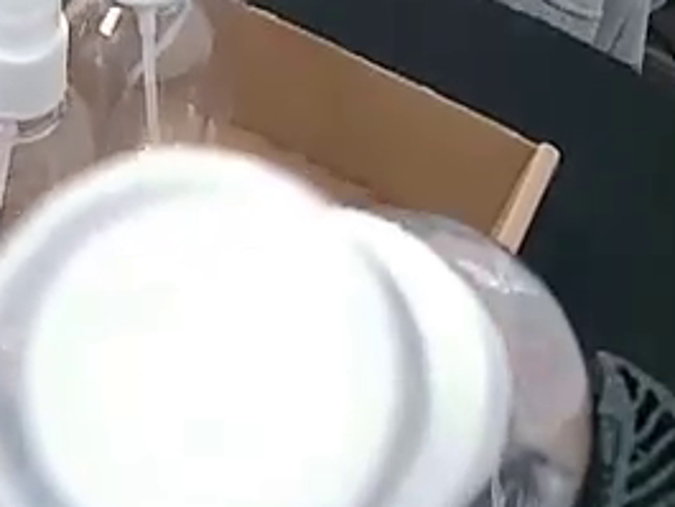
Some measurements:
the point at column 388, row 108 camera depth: 35.4 cm
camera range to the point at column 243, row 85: 37.4 cm
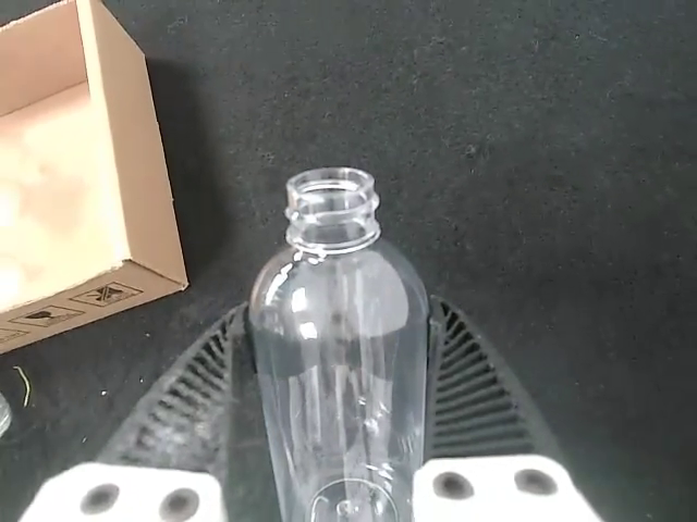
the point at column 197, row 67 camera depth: 28.6 cm
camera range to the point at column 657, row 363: 19.7 cm
